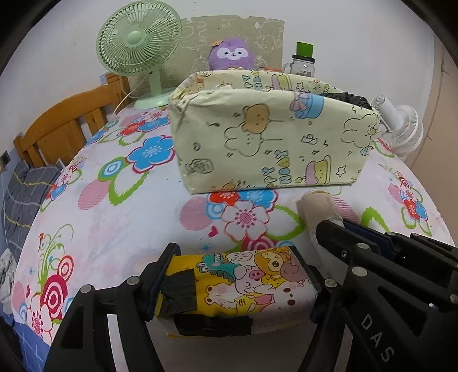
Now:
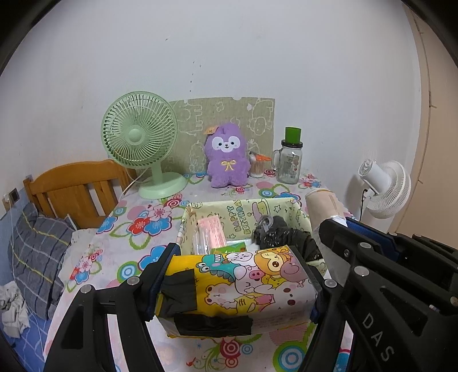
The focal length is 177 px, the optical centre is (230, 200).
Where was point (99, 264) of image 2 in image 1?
[80, 171]
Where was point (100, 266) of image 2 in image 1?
[81, 172]
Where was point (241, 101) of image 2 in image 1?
[248, 20]
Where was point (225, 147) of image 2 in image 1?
[232, 55]
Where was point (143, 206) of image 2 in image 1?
[138, 114]
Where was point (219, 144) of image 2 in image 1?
[226, 53]
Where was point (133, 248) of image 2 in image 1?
[122, 146]
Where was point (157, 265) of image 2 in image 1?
on the gripper
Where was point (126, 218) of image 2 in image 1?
[118, 127]
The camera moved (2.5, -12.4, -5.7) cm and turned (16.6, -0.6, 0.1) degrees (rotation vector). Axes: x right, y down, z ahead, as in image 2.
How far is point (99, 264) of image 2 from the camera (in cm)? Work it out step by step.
In image 1: (80, 171)
Lens distortion: too large to triangulate
Estimated depth ≈ 28.5 cm
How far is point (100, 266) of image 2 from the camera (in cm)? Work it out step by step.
In image 1: (81, 172)
Lens distortion: too large to triangulate
Estimated depth ≈ 28.2 cm
